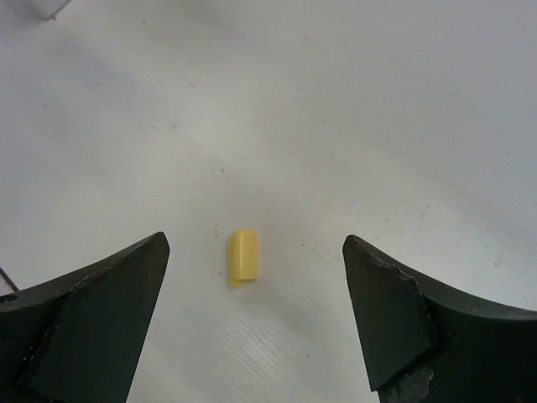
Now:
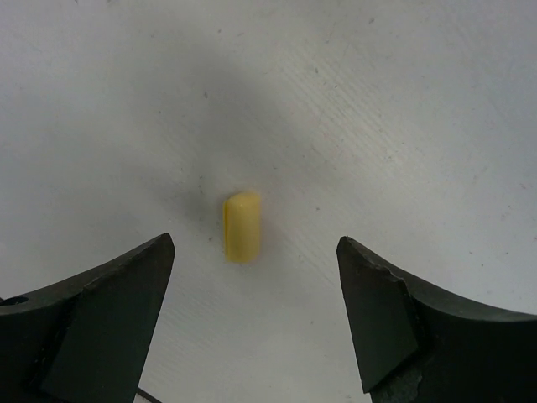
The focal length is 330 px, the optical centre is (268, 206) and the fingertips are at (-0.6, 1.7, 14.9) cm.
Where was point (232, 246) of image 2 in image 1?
[234, 267]
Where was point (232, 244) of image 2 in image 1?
[234, 266]
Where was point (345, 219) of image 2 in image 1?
[325, 254]
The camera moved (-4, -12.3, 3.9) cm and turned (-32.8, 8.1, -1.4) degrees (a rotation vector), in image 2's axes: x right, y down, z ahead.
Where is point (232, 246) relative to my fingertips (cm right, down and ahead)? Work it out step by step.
Same point in image 1: (234, 267)
Lens distortion: small
With the camera's turn undone = (234, 267) rotated by (32.8, -8.1, 1.4) degrees = (182, 68)
Parallax in y = 68 - 246 = -178 px
Pixels from centre = 68 - 206 = -138 px
Depth = (focal length × move down - pixels from centre × move ahead) / parallax = (330 × (-12.3) - (-138) × 3.9) / (-178) = (-4059 - (-538.2)) / (-178) = -3520.8 / (-178) = 19.8 cm
Right of the camera = (x - centre x) × depth / focal length = (232 - 268) × 19.8 / 330 = -2.2 cm
Down from the camera = (y - centre y) × depth / focal length = (246 - 206) × 19.8 / 330 = 2.4 cm
Offset = (right, down, depth) - fingertips = (-2.2, 2.4, 19.8) - (-0.6, 1.7, 14.9) = (-1.6, 0.7, 4.9) cm
Between the fingers? no
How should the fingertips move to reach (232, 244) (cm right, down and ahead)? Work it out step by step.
Same point in image 1: (234, 266)
Lens distortion: small
With the camera's turn undone = (234, 266) rotated by (32.8, -8.1, 1.4) degrees = (181, 66)
Parallax in y = 66 - 244 = -178 px
Pixels from centre = 66 - 206 = -140 px
Depth = (focal length × move down - pixels from centre × move ahead) / parallax = (330 × (-12.3) - (-140) × 3.9) / (-178) = (-4059 - (-546)) / (-178) = -3513 / (-178) = 19.7 cm
Right of the camera = (x - centre x) × depth / focal length = (232 - 268) × 19.7 / 330 = -2.1 cm
Down from the camera = (y - centre y) × depth / focal length = (244 - 206) × 19.7 / 330 = 2.3 cm
Offset = (right, down, depth) - fingertips = (-2.1, 2.3, 19.7) - (-0.6, 1.7, 14.9) = (-1.5, 0.6, 4.8) cm
Between the fingers? no
